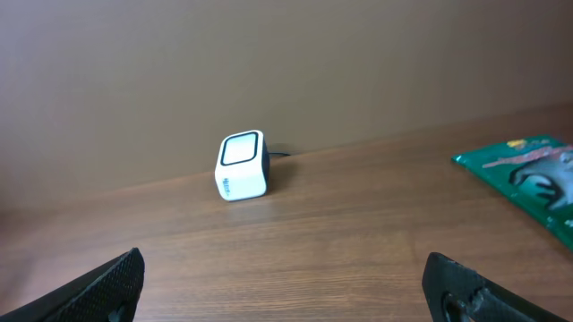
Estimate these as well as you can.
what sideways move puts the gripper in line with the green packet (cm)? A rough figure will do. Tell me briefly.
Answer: Estimate: 32 cm to the right.
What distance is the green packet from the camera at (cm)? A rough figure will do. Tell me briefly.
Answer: Depth: 38 cm.
